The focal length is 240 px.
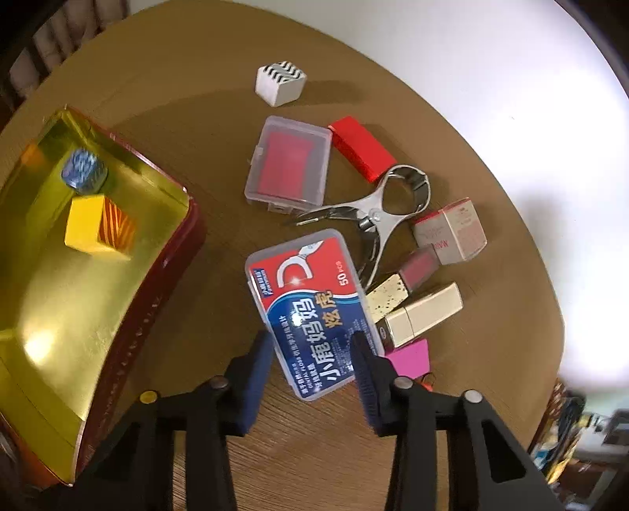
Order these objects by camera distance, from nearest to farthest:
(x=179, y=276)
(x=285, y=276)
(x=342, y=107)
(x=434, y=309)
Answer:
(x=285, y=276) → (x=179, y=276) → (x=434, y=309) → (x=342, y=107)

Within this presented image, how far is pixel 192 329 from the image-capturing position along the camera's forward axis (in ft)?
0.52

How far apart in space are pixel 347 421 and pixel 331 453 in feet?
0.12

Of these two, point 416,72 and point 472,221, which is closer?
point 472,221

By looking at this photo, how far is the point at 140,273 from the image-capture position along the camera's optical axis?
141 mm

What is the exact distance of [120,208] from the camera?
0.460ft

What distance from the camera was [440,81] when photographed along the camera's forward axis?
212 millimetres

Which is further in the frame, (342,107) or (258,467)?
(342,107)

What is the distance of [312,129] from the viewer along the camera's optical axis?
165 millimetres

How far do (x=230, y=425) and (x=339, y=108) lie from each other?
274 mm

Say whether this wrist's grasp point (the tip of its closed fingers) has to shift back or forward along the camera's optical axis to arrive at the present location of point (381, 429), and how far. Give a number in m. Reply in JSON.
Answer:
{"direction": "back", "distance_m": 0.069}

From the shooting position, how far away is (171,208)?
15.3 cm

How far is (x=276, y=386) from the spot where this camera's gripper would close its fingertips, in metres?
0.07

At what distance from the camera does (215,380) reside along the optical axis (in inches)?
2.96

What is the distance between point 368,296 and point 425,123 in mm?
247

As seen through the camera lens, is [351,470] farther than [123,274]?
Yes

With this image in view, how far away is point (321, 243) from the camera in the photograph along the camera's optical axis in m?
0.13

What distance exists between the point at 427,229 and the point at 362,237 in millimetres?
56

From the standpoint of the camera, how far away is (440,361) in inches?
8.33

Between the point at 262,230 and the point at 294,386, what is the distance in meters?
0.11

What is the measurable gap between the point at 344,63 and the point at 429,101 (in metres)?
0.13

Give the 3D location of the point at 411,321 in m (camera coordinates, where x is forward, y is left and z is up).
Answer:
(0.169, -0.074, -0.040)

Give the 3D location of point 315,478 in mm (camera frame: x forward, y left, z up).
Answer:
(165, -2, -197)

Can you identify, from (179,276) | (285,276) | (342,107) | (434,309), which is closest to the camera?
(285,276)

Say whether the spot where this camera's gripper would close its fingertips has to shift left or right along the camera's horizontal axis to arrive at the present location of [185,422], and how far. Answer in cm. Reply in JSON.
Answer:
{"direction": "left", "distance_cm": 4.0}

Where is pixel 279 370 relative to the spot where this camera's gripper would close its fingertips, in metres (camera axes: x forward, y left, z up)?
(0.040, 0.024, -0.042)

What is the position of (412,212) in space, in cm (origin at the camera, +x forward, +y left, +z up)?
(20.1, -8.9, 5.0)
